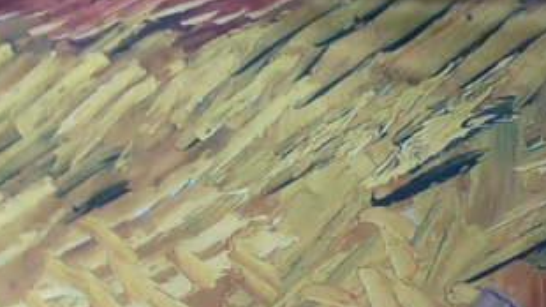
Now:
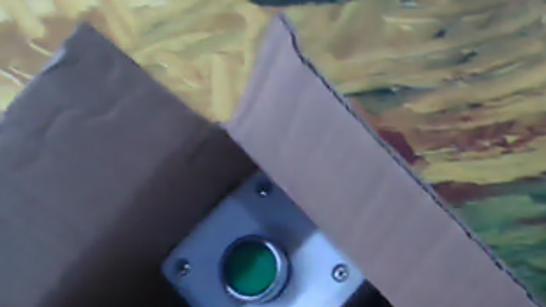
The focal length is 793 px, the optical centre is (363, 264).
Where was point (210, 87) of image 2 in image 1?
[368, 303]
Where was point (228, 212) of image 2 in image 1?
out of view
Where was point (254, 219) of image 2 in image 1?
out of view
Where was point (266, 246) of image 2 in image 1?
out of view
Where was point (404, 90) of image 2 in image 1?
out of view
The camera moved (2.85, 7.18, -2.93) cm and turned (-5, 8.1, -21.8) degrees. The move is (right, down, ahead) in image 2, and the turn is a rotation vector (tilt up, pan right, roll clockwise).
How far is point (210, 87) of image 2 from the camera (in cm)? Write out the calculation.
In image 1: (368, 303)
Lens distortion: small
Without the rotation = (368, 303) rotated by (5, -8.1, 21.8) degrees = (256, 213)
Disparity in y = 213 - 87 = 126 px
Pixels from centre = 213 - 264 = -51 px
Depth = (focal length * move down - pixels from centre * move ahead) / disparity = (793 * 7.18 - (-51) * (-2.93)) / 126 = (5693.74 - 149.43) / 126 = 5544.31 / 126 = 44.0 cm
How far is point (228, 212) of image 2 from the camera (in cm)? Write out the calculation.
In image 1: out of view, so can't triangulate
Depth by eye ~ 35.2 cm
